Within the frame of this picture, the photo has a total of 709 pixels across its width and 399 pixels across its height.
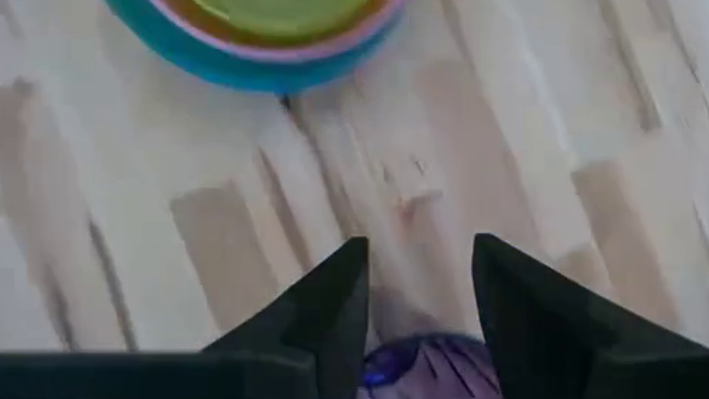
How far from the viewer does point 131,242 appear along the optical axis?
11.66 inches

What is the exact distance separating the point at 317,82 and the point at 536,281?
0.195 meters

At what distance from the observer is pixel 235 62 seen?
229mm

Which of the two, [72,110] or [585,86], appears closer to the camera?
[72,110]

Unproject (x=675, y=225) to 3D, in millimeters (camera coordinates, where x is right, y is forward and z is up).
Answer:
(245, 327, -20)

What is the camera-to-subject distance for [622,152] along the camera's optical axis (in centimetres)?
32.5

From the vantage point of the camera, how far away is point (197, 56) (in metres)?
0.226

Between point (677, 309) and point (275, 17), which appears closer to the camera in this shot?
point (275, 17)

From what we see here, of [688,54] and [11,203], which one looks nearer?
[11,203]

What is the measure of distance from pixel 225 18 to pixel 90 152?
0.141 m

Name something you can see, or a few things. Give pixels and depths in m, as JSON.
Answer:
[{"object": "tumbler", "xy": [422, 374], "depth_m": 0.305}]

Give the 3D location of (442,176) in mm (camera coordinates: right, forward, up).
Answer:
(62, 313, 16)

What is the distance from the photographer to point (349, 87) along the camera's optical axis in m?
0.309

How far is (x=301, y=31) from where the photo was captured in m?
0.224

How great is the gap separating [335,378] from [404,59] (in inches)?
11.00

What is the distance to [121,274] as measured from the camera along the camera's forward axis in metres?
0.295

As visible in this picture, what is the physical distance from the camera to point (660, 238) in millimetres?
326

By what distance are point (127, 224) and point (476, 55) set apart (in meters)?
0.260
